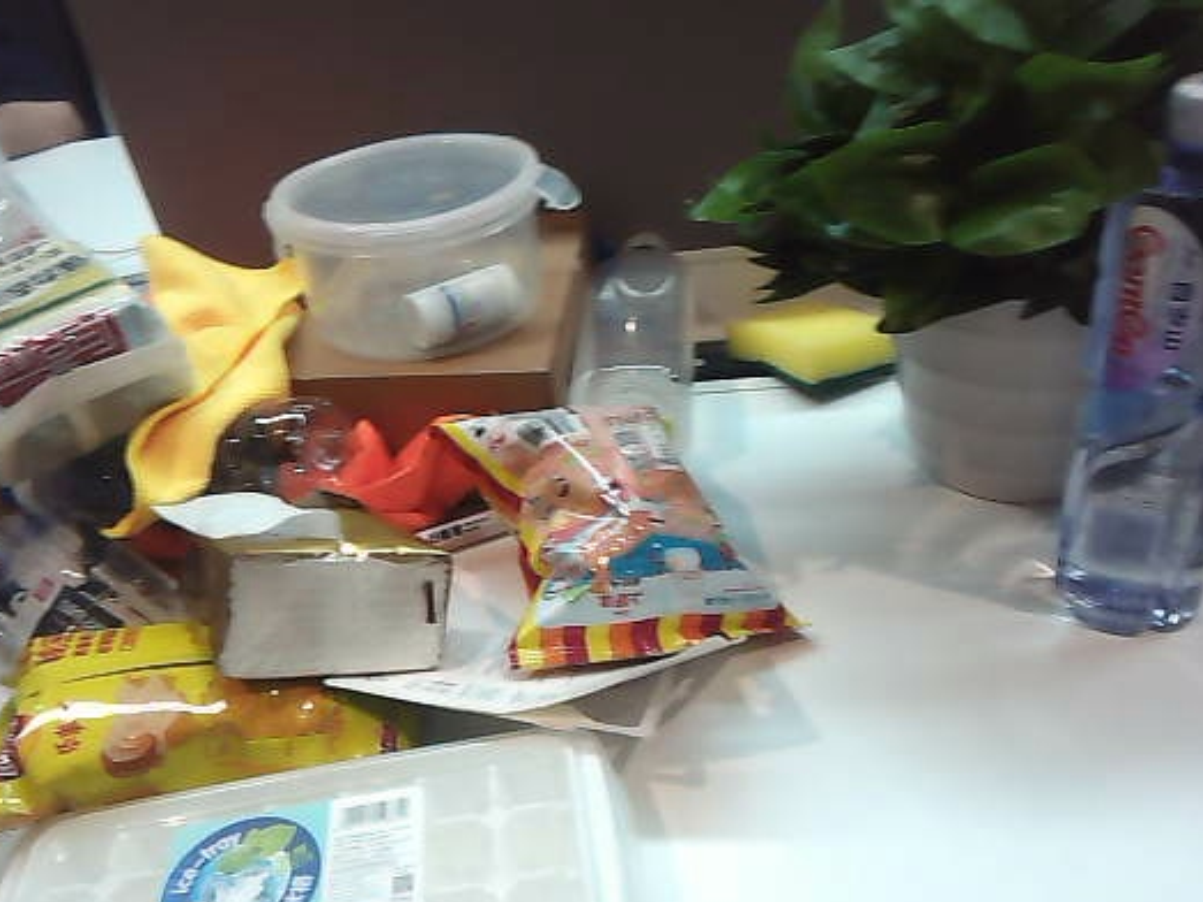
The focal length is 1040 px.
Q: Dragging the potted plant to the left in the image: toward the centre or away from the centre?
A: toward the centre
Q: Pushing the potted plant rightward: does that bring it nearer the image centre?
A: no
